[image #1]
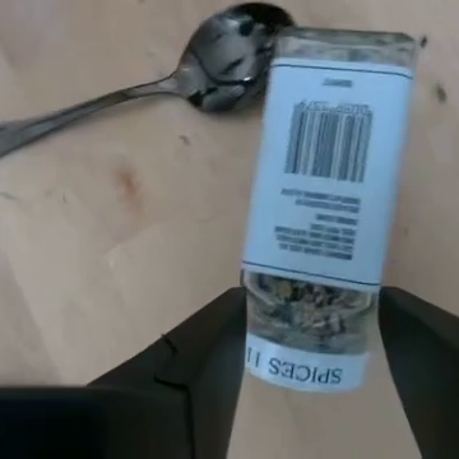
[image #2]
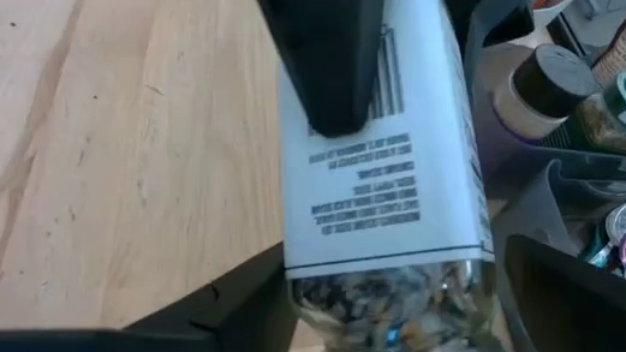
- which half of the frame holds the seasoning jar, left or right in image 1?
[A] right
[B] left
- A
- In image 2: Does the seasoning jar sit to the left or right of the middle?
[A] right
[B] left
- A
